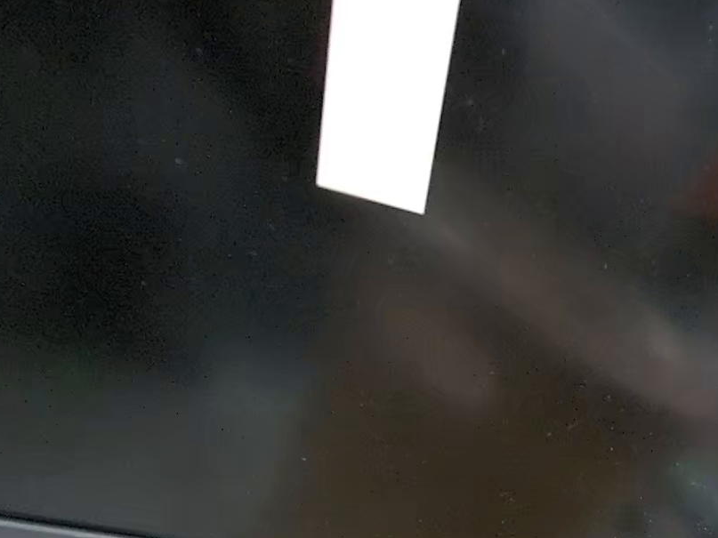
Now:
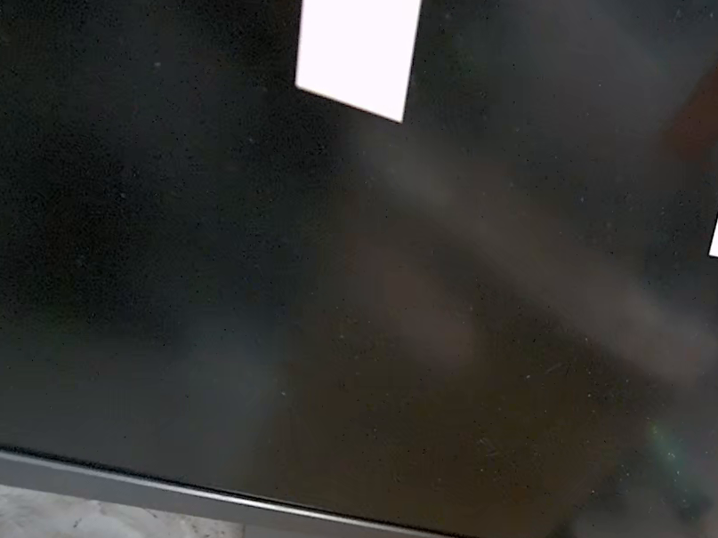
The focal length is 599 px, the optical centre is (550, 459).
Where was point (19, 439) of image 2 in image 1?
[42, 509]
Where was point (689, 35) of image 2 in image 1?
[717, 106]
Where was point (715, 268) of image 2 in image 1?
out of view
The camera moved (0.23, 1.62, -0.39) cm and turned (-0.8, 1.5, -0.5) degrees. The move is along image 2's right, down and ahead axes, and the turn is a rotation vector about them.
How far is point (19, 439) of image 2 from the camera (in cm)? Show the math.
In image 1: (42, 509)
Lens distortion: small
Without the rotation = (42, 509) rotated by (0.8, -1.5, 0.5) degrees = (15, 497)
Parallax in y = 497 − 439 = 58 px
Pixels from centre = 497 − 459 = 38 px
Depth = (focal length × move down − pixels from centre × move ahead) ÷ parallax = (599 × 1.62 − 38 × (-0.39)) ÷ 58 = (970.38 − (-14.82)) ÷ 58 = 985.2 ÷ 58 = 17.0 cm
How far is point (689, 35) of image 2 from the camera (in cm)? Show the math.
In image 1: (717, 106)
Lens distortion: small, but non-square pixels can throw off triangulation
Depth by eye ≈ 13.8 cm
